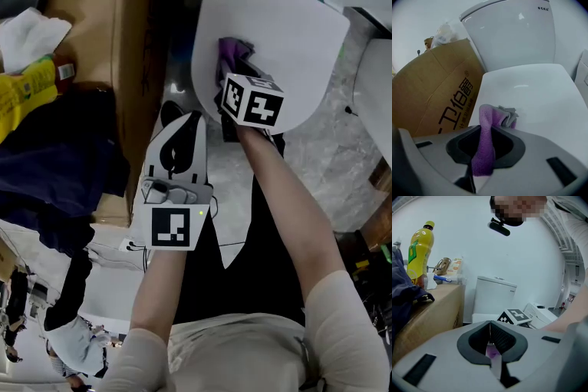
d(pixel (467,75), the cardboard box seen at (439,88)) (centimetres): 18
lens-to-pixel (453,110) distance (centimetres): 21
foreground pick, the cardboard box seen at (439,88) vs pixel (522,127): pixel (522,127)
